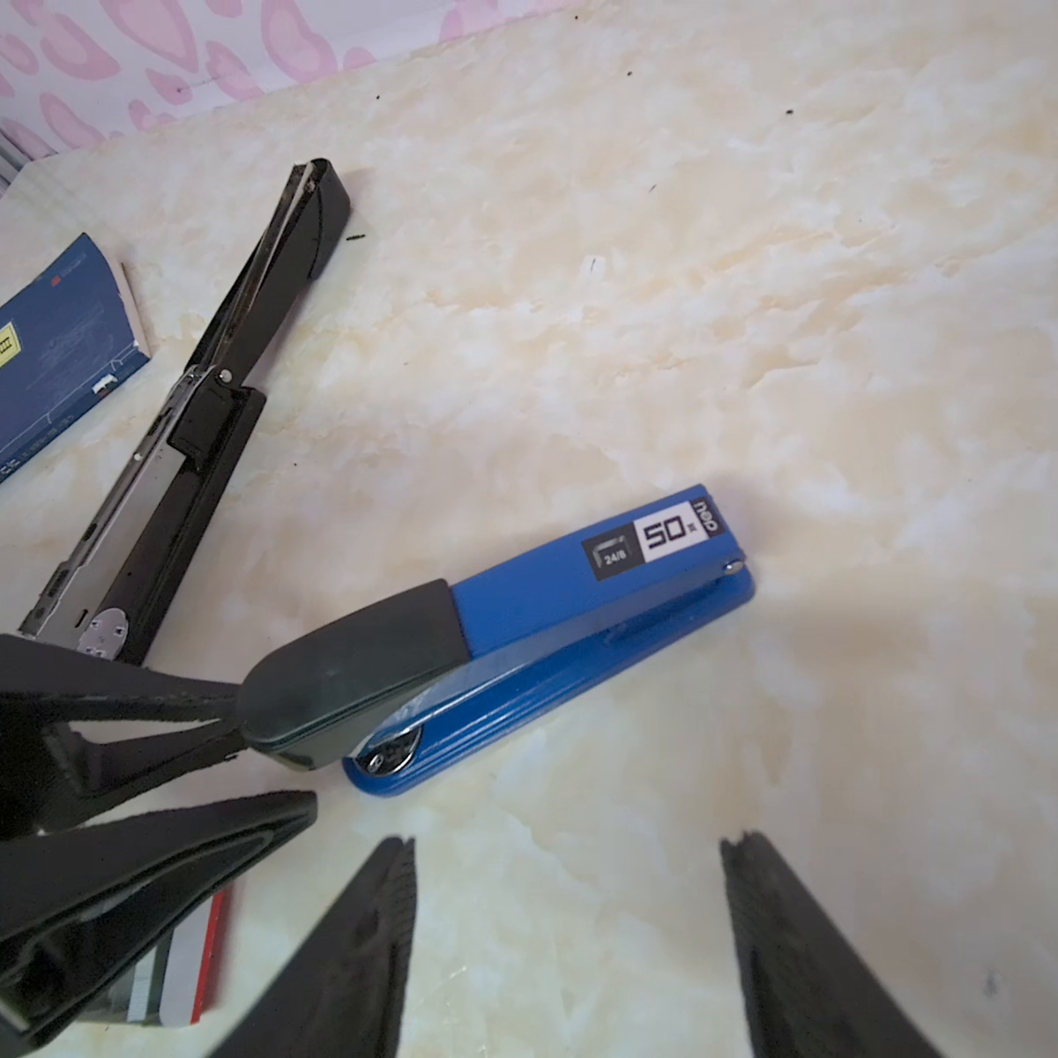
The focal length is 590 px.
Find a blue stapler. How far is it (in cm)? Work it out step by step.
Position in the image: (391, 692)
Opposite edges: (270, 755), (727, 526)
Size in the image = sqrt((727 - 270)^2 + (755 - 526)^2) = 511 px
True size: about 13.6 cm
Distance from the camera = focal length * true size / size in the image = 590 * 13.6 / 511 = 15.7 cm
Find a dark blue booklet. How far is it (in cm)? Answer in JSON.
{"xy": [33, 368], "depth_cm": 38.8}
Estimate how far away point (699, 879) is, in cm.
16.7
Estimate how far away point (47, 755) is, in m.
0.16
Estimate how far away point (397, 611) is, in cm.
16.2
